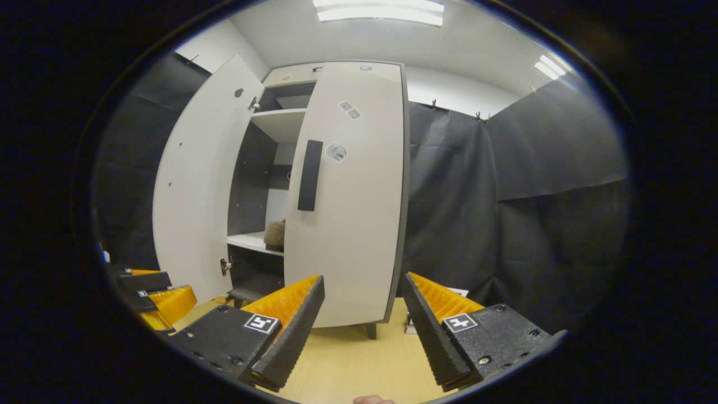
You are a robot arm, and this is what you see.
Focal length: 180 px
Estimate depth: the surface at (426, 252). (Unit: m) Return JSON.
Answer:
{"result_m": 0.935}
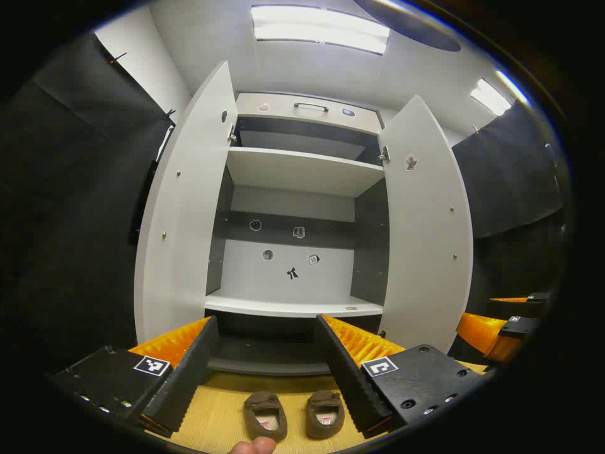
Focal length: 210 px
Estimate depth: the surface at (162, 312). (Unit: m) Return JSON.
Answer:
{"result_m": 0.211}
